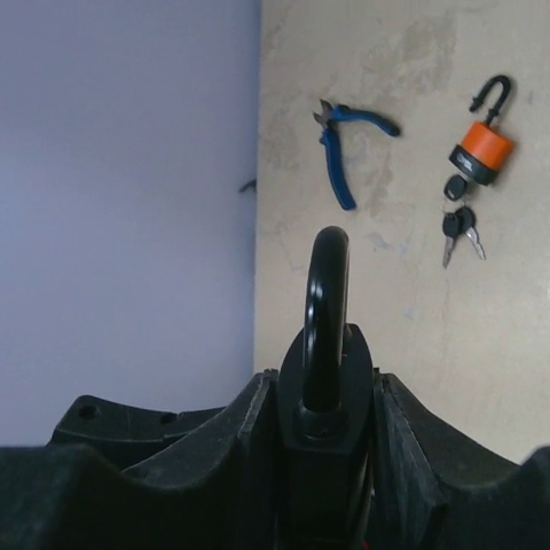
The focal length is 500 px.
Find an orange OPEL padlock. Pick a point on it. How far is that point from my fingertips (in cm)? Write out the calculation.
Where the fingertips would meet: pixel (328, 370), depth ≈ 14.8 cm
Orange OPEL padlock: pixel (481, 151), depth ≈ 43.0 cm
Forward = object depth − fingertip depth = 43.0 − 14.8 = 28.2 cm
Right of the fingertips ≈ 12.9 cm
Down from the fingertips ≈ -13.9 cm
Straight-line distance = √(forward² + right² + down²) = √(28.2² + 12.9² + (-13.9)²) = 34.0 cm
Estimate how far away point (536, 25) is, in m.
0.413
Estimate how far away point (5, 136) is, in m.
0.618
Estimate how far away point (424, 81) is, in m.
0.513
